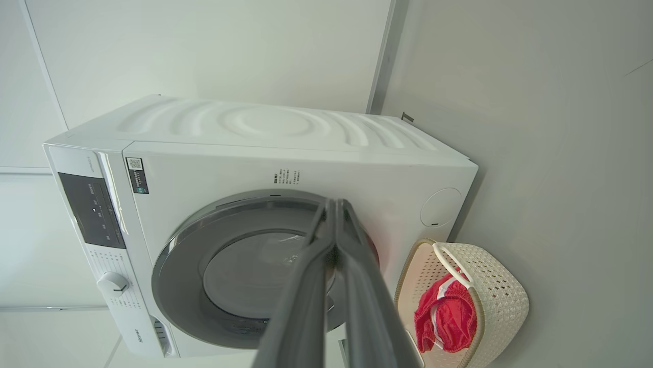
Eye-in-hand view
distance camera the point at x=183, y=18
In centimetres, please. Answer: Measured from the camera, the point at x=183, y=18 is 68.5 cm away.
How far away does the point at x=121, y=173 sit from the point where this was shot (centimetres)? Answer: From the viewpoint of this photo, the point at x=121, y=173 is 32.0 cm away.
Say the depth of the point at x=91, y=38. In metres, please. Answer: The point at x=91, y=38 appears at a camera distance of 0.653 m.
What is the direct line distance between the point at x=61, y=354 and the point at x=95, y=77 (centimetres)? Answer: As the crow flies, the point at x=61, y=354 to the point at x=95, y=77 is 96.0 cm.
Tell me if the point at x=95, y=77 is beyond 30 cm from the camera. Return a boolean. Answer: true
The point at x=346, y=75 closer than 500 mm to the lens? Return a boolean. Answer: false
